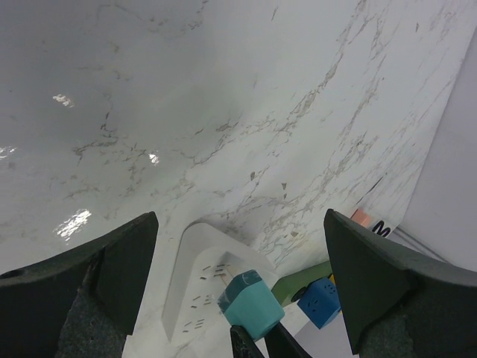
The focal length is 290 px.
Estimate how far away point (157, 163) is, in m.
0.198
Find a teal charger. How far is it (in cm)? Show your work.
Pixel: (249, 305)
Edges: (231, 281), (268, 332)
Size in the image = sqrt((268 - 231)^2 + (332 - 281)^2) = 63 px
Physical size: about 4.7 cm
Distance from the camera = focal length * physical size / size in the image = 290 * 4.7 / 63 = 21.6 cm
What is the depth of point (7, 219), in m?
0.155
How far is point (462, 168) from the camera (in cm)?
64.6
